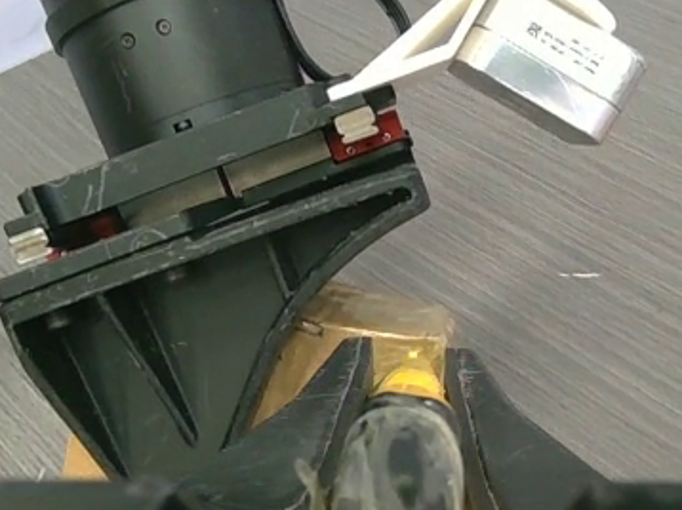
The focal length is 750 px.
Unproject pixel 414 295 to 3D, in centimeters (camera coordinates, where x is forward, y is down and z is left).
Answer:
(40.3, 2.2, -4.0)

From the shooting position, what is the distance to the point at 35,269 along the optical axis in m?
0.165

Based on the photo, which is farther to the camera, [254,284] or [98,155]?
[98,155]

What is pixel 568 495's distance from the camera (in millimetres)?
73

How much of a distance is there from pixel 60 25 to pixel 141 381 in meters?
0.089

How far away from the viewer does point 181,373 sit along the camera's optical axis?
7.23 inches

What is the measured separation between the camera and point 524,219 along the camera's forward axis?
43.5 centimetres

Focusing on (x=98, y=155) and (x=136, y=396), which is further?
(x=98, y=155)

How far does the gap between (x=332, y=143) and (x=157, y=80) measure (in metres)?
0.044

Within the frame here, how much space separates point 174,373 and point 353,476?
10.9cm

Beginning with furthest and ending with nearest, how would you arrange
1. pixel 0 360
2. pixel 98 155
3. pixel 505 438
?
pixel 98 155 → pixel 0 360 → pixel 505 438

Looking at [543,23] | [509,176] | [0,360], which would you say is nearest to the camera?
[543,23]

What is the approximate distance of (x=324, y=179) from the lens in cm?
17.7

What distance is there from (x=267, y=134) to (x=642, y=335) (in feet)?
0.902

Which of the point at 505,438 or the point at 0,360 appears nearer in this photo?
the point at 505,438

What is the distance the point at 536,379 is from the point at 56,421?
233 millimetres

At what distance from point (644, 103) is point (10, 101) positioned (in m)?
0.441

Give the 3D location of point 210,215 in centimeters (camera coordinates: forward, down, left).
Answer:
(16.8, -0.8, 2.8)

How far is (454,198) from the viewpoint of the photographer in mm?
452

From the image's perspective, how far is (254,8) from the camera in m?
0.192

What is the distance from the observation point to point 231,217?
0.549ft

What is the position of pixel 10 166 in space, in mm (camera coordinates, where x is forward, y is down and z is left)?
(499, -56, 209)

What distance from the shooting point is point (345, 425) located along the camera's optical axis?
0.102 metres
